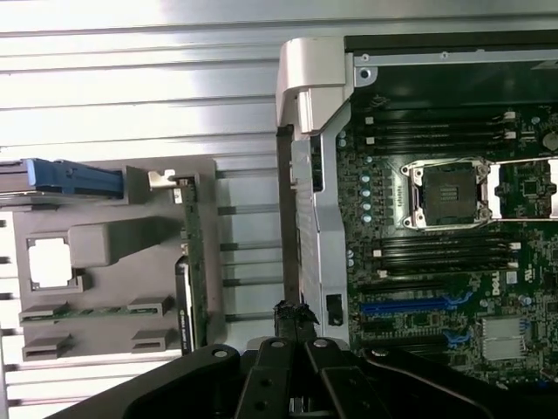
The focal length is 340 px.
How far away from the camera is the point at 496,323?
14.34 inches

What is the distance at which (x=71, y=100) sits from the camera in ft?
1.210

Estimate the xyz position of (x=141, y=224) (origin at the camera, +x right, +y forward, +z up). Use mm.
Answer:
(-126, 315, -10)

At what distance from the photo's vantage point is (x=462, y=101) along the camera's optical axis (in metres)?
0.339

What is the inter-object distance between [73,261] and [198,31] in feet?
0.895

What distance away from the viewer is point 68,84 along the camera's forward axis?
0.368m

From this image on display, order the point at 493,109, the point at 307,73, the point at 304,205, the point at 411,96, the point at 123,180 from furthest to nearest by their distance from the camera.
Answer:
the point at 493,109 > the point at 123,180 > the point at 411,96 > the point at 304,205 > the point at 307,73

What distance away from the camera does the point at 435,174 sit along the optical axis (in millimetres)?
361

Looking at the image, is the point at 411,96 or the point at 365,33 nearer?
the point at 411,96

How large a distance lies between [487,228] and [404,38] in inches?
9.77

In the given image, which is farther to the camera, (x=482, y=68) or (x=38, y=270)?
(x=38, y=270)

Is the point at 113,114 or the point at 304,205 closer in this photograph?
the point at 304,205

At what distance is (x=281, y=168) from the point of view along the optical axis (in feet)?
1.179

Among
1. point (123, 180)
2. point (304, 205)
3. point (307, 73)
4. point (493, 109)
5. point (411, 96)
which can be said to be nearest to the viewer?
point (307, 73)

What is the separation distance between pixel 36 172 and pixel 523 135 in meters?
0.443

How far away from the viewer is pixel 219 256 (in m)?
0.374

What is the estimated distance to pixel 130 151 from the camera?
1.219ft

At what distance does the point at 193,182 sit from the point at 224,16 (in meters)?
0.188

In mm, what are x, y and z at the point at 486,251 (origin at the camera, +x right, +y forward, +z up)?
(221, 363, -41)

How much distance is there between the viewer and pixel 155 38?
36.8 centimetres

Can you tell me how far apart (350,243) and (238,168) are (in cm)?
14.5

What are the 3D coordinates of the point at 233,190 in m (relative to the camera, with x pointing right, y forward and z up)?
(-0.049, 0.377, 0.025)

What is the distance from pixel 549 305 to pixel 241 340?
0.341 meters
